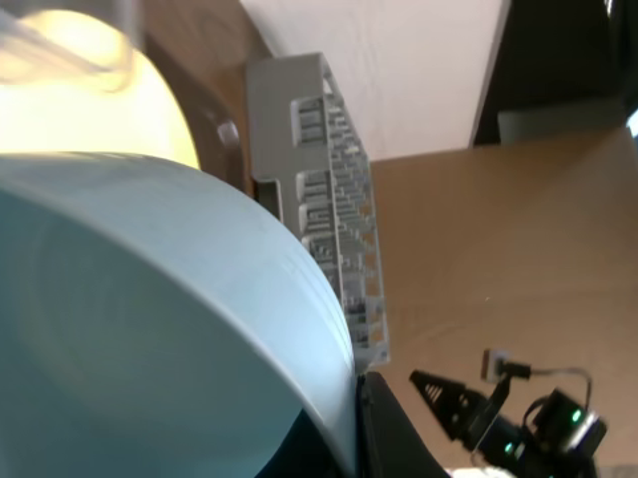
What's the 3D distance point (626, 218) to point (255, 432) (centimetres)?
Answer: ~116.5 centimetres
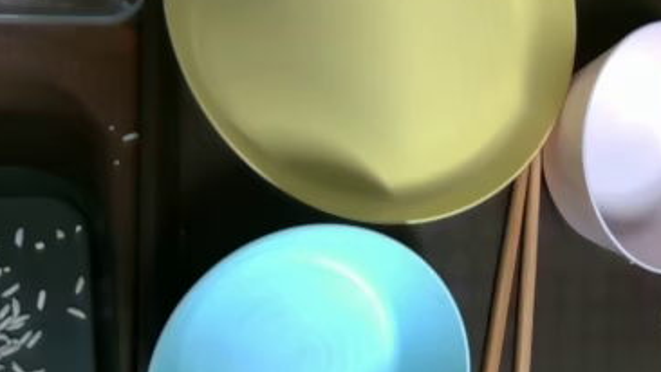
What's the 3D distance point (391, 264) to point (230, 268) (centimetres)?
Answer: ~6.2 centimetres
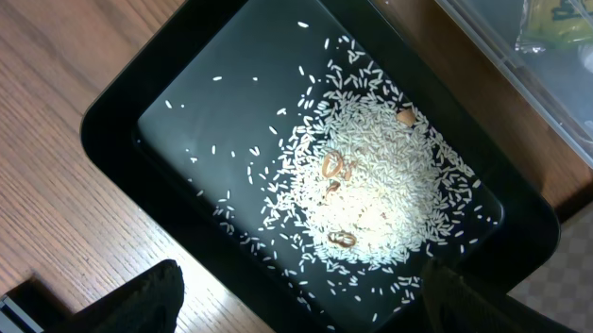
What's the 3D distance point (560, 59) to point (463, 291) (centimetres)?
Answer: ~21.2 centimetres
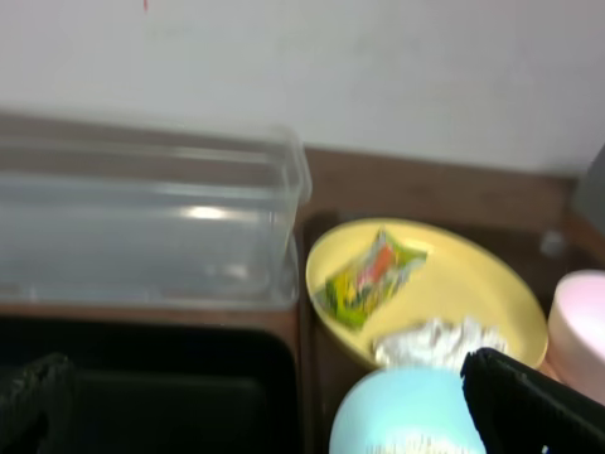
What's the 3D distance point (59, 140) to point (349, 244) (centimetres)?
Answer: ~29.0 centimetres
